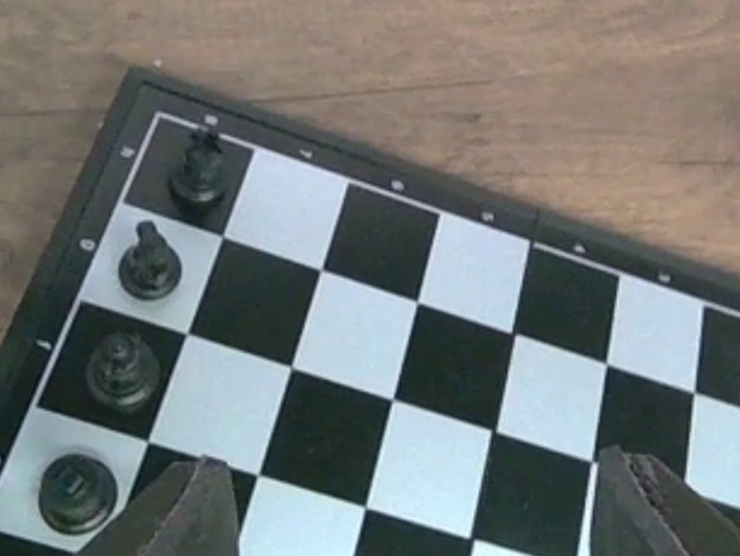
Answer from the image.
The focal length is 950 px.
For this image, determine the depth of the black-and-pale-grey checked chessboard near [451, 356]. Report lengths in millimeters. 296 mm
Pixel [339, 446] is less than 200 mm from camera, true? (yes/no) no
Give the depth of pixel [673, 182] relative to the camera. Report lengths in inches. 13.9 in
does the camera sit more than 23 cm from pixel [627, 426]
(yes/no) yes
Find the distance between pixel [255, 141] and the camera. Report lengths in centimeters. 30.3 cm
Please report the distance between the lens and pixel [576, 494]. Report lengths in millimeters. 291 mm
